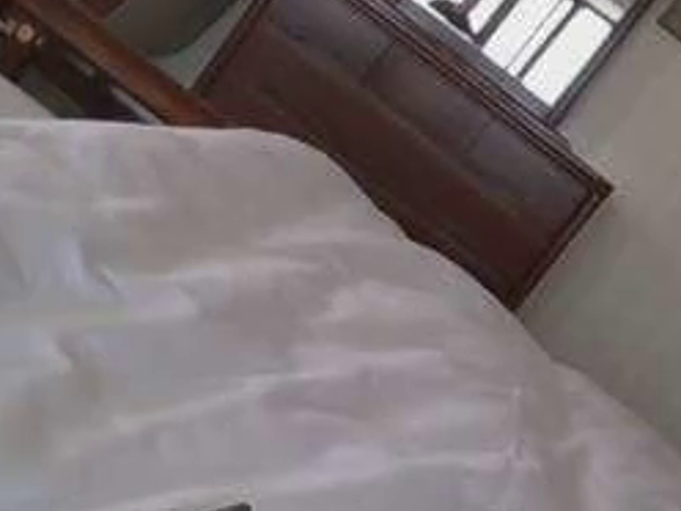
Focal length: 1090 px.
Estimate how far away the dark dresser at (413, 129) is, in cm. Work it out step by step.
Actual span ≈ 112.6 cm
Edges: (244, 16), (570, 234)
Span in pixels = √((570 − 244)² + (234 − 16)²) = 392 px
Depth = focal length × actual span / span in pixels = 1090 × 112.6 / 392 = 313.1 cm
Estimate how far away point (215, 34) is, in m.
3.332
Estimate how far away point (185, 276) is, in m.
0.766
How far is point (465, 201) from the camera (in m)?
3.130
